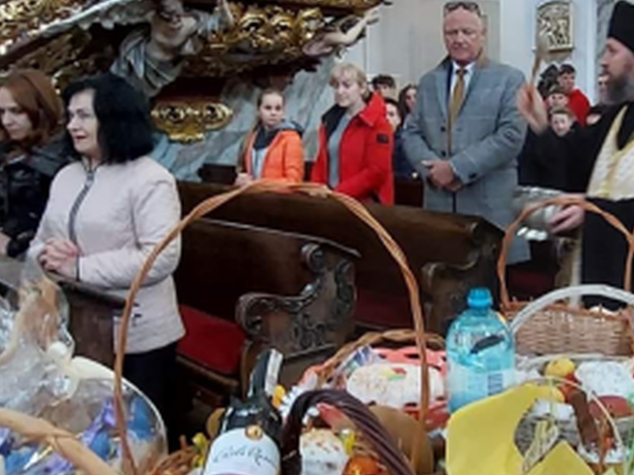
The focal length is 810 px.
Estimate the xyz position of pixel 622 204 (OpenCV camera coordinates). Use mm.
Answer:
(1042, -113, 2603)

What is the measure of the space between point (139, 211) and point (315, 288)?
0.58 m

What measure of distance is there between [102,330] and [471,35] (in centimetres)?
218

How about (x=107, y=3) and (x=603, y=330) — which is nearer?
(x=603, y=330)

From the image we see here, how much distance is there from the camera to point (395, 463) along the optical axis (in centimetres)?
88

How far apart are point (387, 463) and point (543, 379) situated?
1.86 feet

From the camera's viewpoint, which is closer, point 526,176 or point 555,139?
point 555,139

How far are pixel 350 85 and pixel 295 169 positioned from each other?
0.54 metres

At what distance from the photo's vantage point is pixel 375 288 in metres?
3.63

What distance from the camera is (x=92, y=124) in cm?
239

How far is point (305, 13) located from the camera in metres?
5.84

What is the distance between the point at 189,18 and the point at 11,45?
1.10 meters

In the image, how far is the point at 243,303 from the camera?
7.97ft

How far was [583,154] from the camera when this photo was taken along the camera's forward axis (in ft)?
9.45

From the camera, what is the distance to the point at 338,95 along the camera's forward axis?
14.0 feet

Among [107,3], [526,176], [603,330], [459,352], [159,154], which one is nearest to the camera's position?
[459,352]

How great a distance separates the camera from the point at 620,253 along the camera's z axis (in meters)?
2.71

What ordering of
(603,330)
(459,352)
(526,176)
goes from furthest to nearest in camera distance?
(526,176)
(603,330)
(459,352)

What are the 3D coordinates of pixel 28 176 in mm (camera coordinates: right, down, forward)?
(-1017, -225, 3160)

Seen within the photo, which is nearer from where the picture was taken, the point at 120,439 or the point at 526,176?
the point at 120,439

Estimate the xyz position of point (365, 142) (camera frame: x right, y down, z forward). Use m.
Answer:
(0.27, -0.49, 4.13)

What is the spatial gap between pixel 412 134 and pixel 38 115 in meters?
1.74

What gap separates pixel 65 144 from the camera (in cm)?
313
